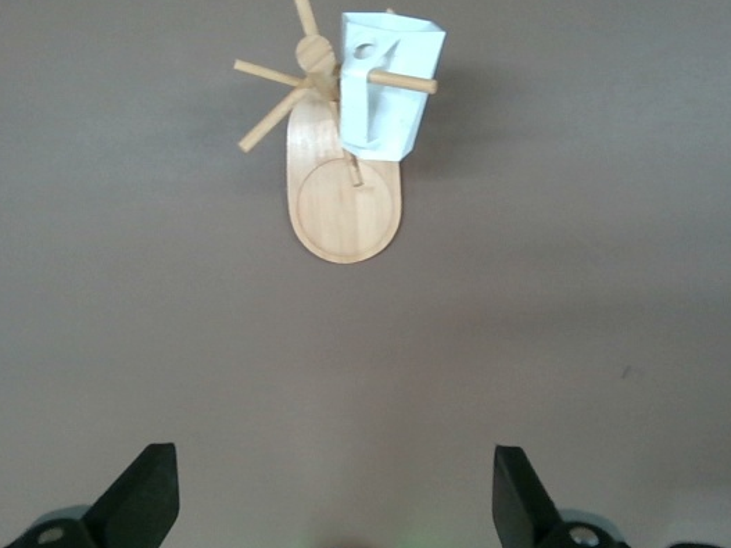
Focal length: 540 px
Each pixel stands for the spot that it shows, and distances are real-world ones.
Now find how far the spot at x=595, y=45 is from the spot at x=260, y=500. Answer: About 72.9 centimetres
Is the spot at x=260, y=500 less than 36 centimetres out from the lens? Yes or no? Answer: No
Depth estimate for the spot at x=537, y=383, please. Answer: About 70.5 centimetres
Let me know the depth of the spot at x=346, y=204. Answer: About 65.8 centimetres
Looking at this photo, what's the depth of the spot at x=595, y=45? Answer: About 63.0 centimetres
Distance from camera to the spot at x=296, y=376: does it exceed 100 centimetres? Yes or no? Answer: No
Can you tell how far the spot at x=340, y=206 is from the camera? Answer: About 65.9 centimetres
